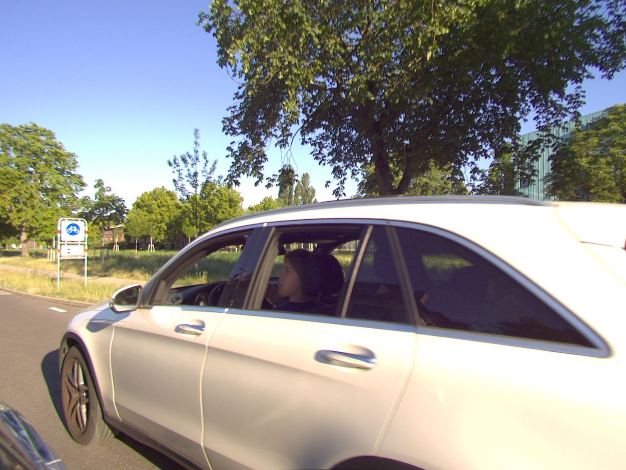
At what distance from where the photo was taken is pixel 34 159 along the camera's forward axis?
36.8 metres

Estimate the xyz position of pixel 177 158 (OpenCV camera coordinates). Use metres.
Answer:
(-5.65, -3.12, 16.59)

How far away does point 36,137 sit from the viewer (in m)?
36.1

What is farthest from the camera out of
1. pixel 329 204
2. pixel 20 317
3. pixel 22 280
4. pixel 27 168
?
pixel 27 168

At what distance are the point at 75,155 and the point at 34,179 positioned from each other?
4095mm

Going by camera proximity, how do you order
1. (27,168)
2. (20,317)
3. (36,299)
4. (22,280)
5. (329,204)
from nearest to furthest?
(329,204) → (20,317) → (36,299) → (22,280) → (27,168)

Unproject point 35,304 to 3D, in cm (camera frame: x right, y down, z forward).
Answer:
(-673, 163, 980)

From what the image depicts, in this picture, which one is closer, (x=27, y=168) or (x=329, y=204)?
(x=329, y=204)

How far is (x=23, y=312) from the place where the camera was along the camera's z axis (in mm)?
8713

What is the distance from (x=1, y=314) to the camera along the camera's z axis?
27.9 ft

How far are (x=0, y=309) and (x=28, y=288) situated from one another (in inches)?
124

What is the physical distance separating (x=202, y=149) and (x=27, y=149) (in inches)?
1218

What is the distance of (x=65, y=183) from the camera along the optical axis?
128 feet

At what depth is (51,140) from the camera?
37.9 metres

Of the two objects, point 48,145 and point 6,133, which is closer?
point 6,133

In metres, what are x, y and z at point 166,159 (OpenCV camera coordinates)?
(-5.94, -2.98, 16.22)

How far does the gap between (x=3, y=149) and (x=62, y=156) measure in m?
4.35

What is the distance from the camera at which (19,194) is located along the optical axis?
123 feet

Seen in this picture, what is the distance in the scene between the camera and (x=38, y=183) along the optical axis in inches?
1453

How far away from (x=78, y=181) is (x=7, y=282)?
26.2 meters

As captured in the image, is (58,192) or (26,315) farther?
(58,192)

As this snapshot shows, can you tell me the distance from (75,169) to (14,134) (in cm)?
540

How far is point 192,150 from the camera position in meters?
16.5
